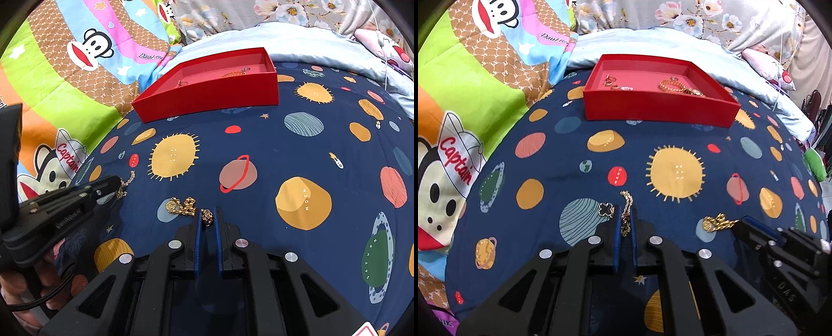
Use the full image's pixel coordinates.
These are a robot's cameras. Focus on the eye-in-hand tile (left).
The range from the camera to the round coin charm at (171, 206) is 14.5 cm.
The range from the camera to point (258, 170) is 14.0 cm.
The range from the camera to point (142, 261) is 6.9 cm.
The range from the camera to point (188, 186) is 15.4 cm.
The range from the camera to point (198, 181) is 15.3 cm.
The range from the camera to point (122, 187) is 18.5 cm.
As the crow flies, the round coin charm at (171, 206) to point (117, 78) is 51.7 cm.
